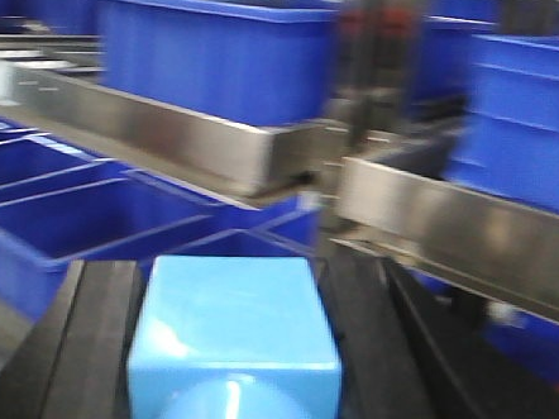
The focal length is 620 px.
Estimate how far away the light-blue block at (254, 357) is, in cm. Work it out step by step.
Actual span ≈ 3.0 cm
Edges: (129, 357), (338, 357)
Span in pixels = 338 − 129 = 209 px
Distance = focal length × actual span / span in pixels = 620 × 3.0 / 209 = 8.9 cm
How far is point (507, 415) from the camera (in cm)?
7.1
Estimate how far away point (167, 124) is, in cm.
80.9
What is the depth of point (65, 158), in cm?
212.2
